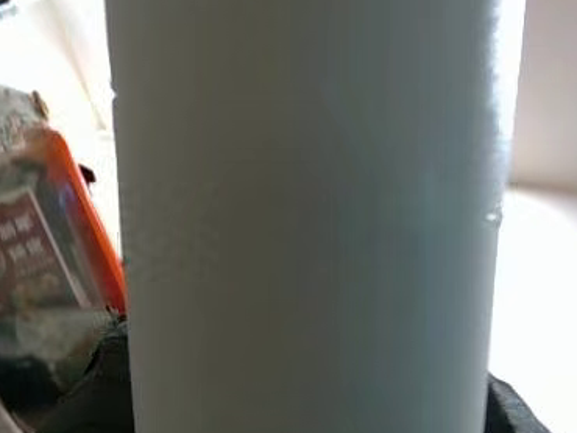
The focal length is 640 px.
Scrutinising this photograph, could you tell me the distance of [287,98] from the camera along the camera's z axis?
0.162 ft

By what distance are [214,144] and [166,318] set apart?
0.02m

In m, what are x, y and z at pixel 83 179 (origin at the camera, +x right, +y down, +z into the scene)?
(-0.357, -0.064, 1.083)

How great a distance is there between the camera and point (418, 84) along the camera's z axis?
5.0cm

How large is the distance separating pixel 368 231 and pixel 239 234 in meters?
0.01

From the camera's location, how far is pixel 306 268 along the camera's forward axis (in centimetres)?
5.1

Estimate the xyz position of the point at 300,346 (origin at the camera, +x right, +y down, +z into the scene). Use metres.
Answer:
(0.001, 0.011, 0.051)

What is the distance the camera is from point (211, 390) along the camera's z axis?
0.05m

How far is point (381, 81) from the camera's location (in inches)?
1.95

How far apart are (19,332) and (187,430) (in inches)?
42.33

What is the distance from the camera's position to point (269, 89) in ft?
0.16

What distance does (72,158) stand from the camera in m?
1.07

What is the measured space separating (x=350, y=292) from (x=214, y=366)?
1.3 cm

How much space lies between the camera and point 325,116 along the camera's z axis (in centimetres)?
4.9

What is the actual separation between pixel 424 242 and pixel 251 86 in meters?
0.02

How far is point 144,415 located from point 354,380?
2.0 centimetres

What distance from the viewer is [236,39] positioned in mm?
49

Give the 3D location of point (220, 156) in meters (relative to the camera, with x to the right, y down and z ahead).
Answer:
(-0.005, -0.005, 0.050)
